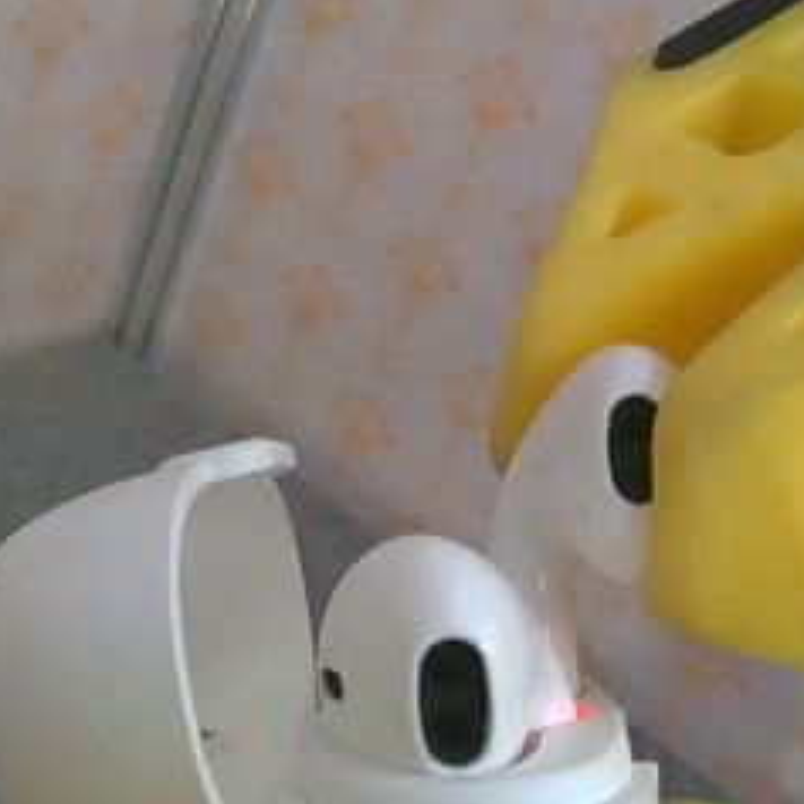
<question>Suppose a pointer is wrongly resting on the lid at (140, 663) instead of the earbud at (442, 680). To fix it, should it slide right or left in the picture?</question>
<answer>right</answer>
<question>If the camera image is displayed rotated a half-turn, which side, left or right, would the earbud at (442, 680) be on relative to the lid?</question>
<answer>left</answer>
